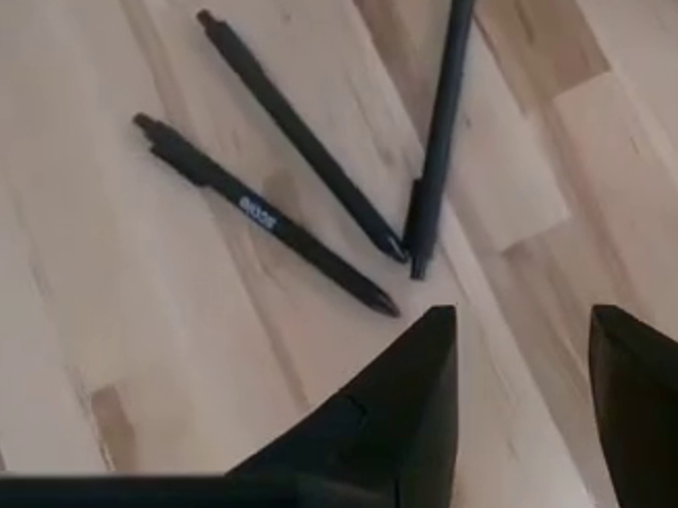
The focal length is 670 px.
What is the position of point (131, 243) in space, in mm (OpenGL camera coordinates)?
(-87, 5, -313)

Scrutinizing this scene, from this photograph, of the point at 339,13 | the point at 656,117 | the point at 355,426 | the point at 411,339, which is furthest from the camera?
the point at 339,13

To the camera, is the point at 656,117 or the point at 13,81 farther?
the point at 13,81

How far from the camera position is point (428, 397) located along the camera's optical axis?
0.240 ft

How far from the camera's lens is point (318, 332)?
288 mm

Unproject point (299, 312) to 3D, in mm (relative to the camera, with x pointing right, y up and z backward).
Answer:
(-15, -24, -291)

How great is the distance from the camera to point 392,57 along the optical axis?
0.290m

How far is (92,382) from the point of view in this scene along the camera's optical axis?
0.312 metres

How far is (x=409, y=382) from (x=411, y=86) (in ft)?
0.747

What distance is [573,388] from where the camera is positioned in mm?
259

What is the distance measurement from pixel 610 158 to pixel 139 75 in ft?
0.695

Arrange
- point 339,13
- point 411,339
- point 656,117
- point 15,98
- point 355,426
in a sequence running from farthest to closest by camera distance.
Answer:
1. point 15,98
2. point 339,13
3. point 656,117
4. point 411,339
5. point 355,426

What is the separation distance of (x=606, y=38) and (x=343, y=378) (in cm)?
18.1

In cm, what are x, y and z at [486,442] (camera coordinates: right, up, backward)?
(5.9, -7.5, -26.7)

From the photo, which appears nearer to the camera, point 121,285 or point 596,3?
point 596,3

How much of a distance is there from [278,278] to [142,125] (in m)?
0.091

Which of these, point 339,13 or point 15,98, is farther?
point 15,98

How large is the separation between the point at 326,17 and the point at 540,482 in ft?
0.709

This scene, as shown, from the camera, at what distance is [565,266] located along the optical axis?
0.264 metres

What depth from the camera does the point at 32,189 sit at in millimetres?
328

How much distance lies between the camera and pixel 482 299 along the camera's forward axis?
10.69 inches

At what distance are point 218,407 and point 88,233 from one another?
97 mm

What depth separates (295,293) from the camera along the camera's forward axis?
292 millimetres
